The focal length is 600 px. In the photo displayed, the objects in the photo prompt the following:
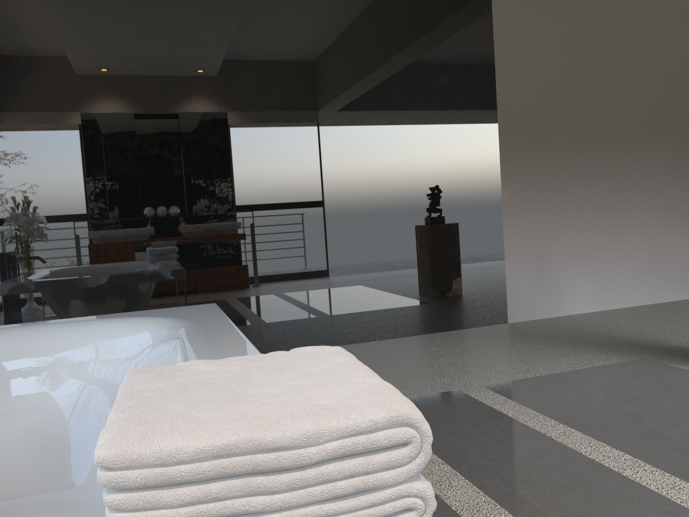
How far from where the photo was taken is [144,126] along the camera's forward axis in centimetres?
341

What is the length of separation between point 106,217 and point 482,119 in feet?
8.18

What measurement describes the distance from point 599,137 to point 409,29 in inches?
64.8

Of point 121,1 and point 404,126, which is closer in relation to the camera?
point 121,1

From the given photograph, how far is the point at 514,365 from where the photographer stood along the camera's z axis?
3070 mm

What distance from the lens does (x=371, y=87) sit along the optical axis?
3820 millimetres

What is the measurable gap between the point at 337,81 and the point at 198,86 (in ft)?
2.82

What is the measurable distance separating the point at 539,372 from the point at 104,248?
2.42m

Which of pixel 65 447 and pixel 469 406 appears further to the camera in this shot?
pixel 469 406

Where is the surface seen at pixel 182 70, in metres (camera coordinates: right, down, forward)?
(-0.94, -1.06, 3.46)

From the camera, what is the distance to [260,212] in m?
3.63

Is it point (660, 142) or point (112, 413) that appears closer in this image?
point (112, 413)

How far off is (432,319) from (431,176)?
37.8 inches

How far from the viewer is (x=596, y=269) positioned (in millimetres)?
4410

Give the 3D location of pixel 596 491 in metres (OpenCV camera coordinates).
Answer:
(0.71, 0.67, 1.68)

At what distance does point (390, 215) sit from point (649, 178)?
2.14 metres

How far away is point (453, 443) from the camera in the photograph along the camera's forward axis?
209cm

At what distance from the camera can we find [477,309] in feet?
13.5

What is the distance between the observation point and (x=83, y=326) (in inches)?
83.2

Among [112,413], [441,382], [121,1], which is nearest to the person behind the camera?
[112,413]

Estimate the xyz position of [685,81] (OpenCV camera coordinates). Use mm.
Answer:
(2634, -1324, 4611)

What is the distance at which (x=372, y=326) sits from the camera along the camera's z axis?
3.88 metres

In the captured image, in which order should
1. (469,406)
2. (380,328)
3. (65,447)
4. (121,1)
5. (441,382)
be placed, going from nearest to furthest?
(65,447)
(469,406)
(441,382)
(121,1)
(380,328)
